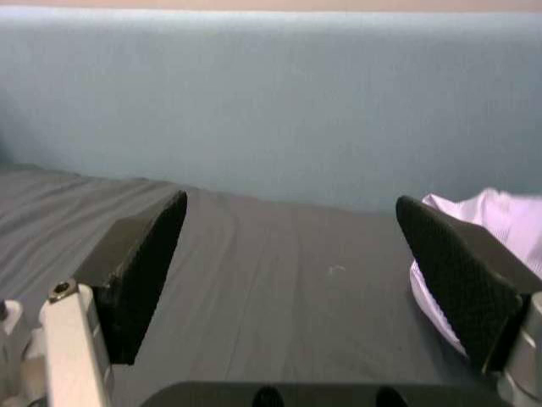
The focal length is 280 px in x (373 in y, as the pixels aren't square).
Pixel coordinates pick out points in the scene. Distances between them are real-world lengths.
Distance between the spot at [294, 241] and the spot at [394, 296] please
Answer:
17.9cm
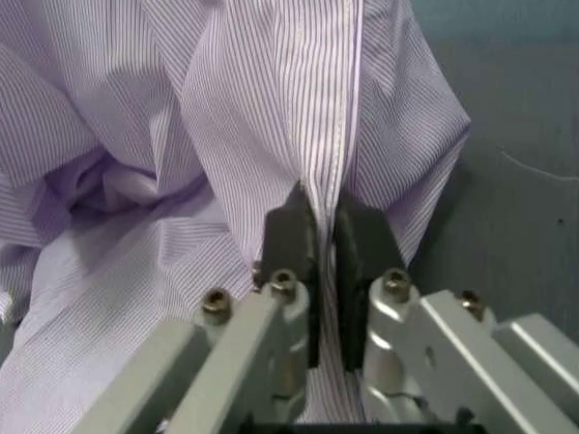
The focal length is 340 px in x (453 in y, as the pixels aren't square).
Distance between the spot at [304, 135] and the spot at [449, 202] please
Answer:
16.1cm
